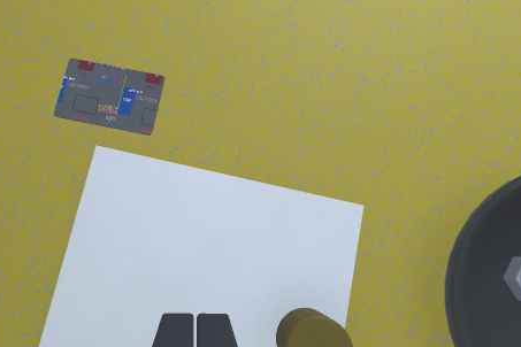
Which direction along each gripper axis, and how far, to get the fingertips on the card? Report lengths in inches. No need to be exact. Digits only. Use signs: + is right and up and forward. [-3, 3, 12]
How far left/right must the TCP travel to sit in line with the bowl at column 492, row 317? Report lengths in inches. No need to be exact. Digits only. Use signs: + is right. 9
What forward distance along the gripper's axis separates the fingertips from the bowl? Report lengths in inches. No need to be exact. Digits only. 9
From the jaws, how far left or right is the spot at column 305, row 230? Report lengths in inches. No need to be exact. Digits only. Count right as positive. 3
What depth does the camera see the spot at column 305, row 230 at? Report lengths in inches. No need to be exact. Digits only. 16
